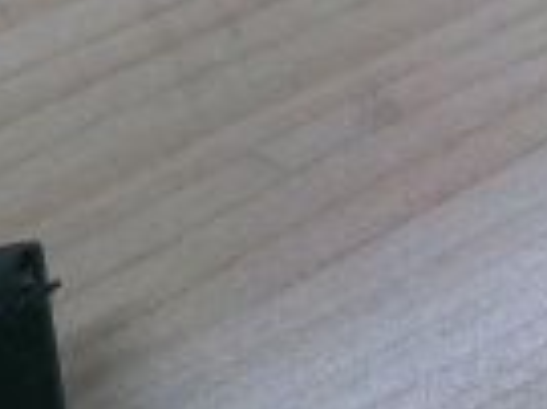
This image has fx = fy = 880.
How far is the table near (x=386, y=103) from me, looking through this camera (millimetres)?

around 115 mm

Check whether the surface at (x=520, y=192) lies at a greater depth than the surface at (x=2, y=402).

yes

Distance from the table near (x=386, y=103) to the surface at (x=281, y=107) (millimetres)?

around 14 mm

